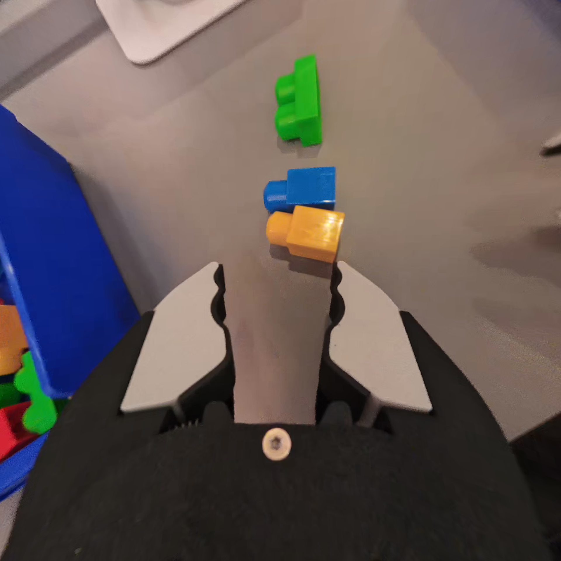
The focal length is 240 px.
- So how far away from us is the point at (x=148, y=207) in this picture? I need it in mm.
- The depth is 240mm.
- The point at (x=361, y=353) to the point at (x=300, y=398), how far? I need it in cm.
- Around 13.0cm.
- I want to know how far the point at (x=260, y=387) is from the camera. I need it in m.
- 0.189m or so.
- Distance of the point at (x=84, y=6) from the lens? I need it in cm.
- That's 31.5cm.
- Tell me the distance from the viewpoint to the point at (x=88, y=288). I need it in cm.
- Estimated at 16.9cm.
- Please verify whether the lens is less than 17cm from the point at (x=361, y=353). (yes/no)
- Yes.
